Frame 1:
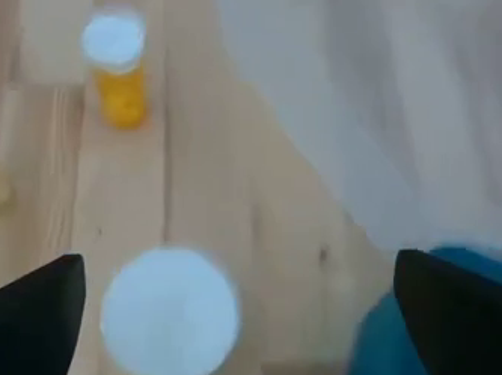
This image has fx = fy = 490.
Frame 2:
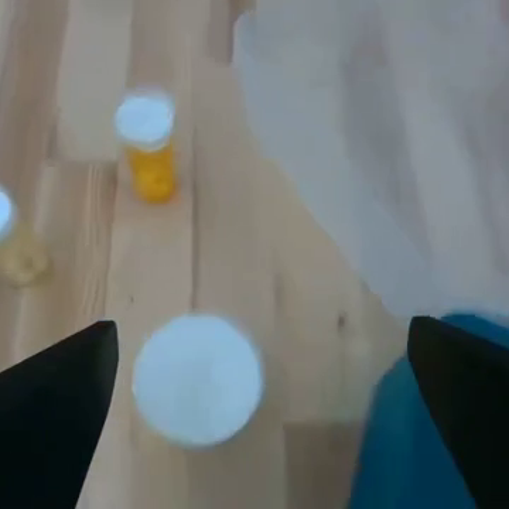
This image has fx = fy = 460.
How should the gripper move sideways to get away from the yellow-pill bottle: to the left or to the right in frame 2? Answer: Right.
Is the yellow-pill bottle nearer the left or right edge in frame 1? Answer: Left.
